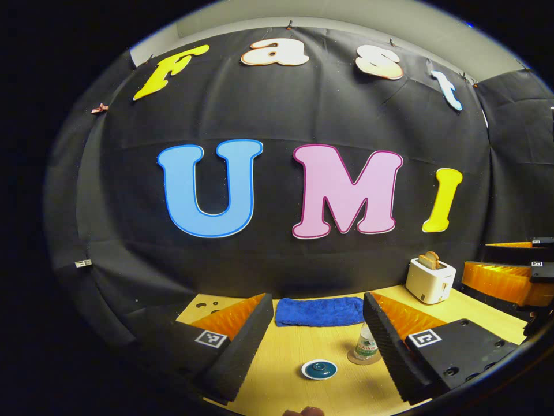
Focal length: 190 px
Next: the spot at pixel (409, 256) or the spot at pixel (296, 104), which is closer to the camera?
spot at pixel (296, 104)
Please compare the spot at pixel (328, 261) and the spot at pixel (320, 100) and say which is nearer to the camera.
spot at pixel (320, 100)
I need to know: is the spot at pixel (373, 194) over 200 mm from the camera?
yes
